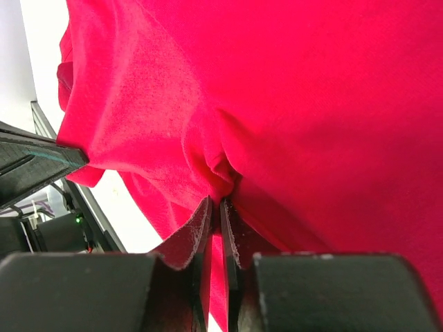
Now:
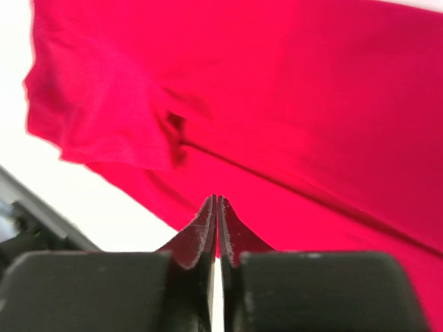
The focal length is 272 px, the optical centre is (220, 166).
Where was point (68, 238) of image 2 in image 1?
[104, 233]
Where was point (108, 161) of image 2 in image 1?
[138, 184]
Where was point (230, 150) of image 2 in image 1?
hidden
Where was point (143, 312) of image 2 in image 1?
on the gripper
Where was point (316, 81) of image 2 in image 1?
out of view
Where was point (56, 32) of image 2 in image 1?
out of view
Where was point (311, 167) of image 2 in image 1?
out of view
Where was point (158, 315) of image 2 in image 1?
on the gripper
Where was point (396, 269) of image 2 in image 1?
on the gripper
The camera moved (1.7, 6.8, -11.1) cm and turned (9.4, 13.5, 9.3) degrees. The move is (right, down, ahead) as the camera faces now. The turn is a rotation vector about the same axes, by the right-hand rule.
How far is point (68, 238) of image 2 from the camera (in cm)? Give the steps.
Match in image 1: (104, 233)
Lens distortion: small
Without the rotation = (104, 233) rotated by (-9.4, -13.5, -9.3) degrees = (26, 325)
Shift in y = 325 − 238 = 87 px
Pixels from centre = 325 − 166 = 159 px
Depth = (focal length × move down − pixels from centre × move ahead) ÷ shift = (272 × 6.8 − 159 × (-11.1)) ÷ 87 = (1849.6 − (-1764.9)) ÷ 87 = 3614.5 ÷ 87 = 41.5 cm
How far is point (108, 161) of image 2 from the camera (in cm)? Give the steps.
Match in image 1: (138, 184)
Lens distortion: small
Without the rotation = (138, 184) rotated by (-9.4, -13.5, -9.3) degrees = (66, 255)
Shift in y = 255 − 161 = 94 px
Pixels from centre = 255 − 166 = 89 px
Depth = (focal length × move down − pixels from centre × move ahead) ÷ shift = (272 × 6.8 − 89 × (-11.1)) ÷ 94 = (1849.6 − (-987.9)) ÷ 94 = 2837.5 ÷ 94 = 30.2 cm
